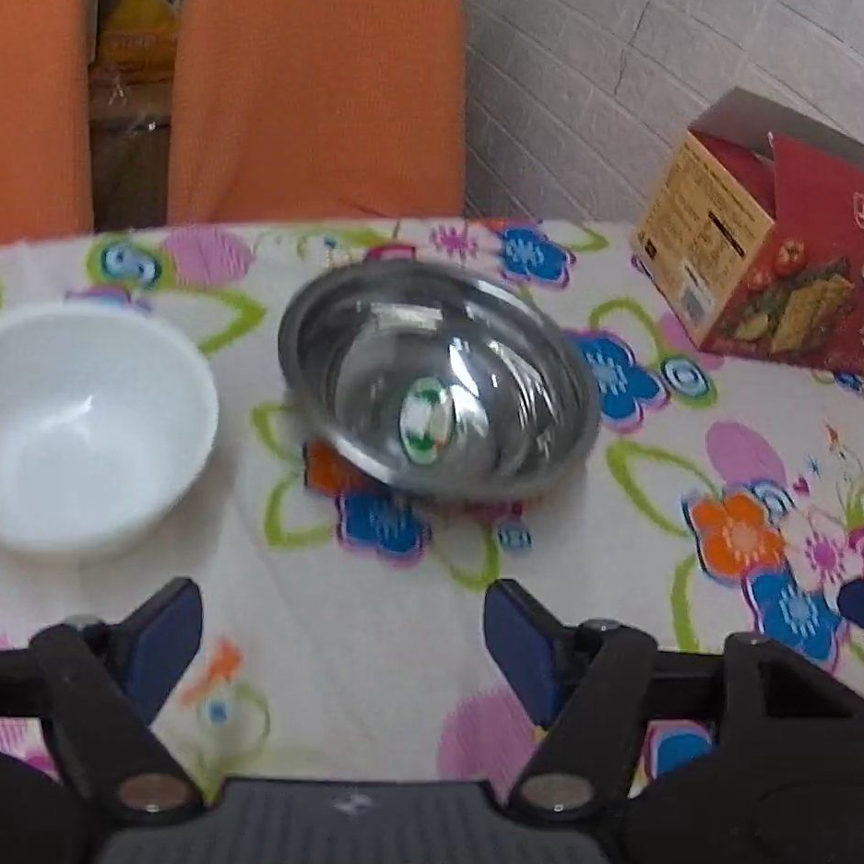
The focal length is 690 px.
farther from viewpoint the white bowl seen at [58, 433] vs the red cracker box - the red cracker box
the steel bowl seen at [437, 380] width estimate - 5.6 inches
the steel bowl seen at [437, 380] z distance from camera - 12.9 inches
